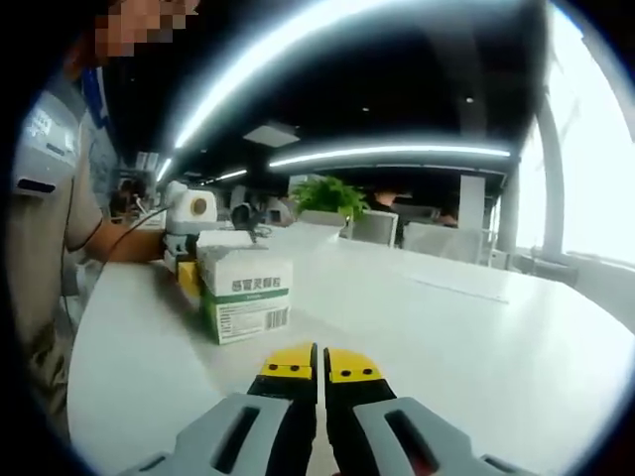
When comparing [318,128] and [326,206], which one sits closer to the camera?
[326,206]

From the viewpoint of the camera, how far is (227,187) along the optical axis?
4690 mm

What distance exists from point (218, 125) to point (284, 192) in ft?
7.920

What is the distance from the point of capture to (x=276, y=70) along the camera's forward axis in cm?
192.7

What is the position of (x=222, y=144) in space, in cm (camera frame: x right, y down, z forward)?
(-231.6, -221.6, 380.3)

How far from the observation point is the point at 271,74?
78.63 inches

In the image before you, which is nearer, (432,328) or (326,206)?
(432,328)

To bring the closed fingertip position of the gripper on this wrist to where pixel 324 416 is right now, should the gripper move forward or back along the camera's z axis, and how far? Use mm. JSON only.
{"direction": "back", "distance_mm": 35}

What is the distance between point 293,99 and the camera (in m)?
2.582

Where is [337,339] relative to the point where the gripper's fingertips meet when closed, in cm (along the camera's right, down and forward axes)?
(-0.2, 3.8, 6.3)

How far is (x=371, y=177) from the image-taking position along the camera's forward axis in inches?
184.89

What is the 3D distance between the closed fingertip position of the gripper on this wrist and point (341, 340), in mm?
74

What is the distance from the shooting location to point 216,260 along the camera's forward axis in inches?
5.59

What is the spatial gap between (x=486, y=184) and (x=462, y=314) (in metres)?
5.016

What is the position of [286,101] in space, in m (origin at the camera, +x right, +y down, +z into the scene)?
(-0.641, -2.194, 2.616)

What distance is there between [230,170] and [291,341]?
5.437 metres

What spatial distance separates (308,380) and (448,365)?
15.0 centimetres

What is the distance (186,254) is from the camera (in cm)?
21.6

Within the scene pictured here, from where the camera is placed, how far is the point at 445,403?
0.324 ft

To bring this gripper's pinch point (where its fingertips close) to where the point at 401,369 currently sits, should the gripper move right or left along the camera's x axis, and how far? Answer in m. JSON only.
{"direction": "right", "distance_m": 0.050}

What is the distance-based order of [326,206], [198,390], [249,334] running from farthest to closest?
[326,206], [249,334], [198,390]

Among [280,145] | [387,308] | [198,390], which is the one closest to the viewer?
[198,390]

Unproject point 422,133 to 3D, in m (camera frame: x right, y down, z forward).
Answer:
(1.623, -1.929, 2.989)

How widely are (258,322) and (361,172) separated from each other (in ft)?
16.438

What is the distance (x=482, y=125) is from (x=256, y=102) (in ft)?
11.772

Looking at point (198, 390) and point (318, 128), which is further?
point (318, 128)

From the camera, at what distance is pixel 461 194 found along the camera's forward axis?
3.947 m
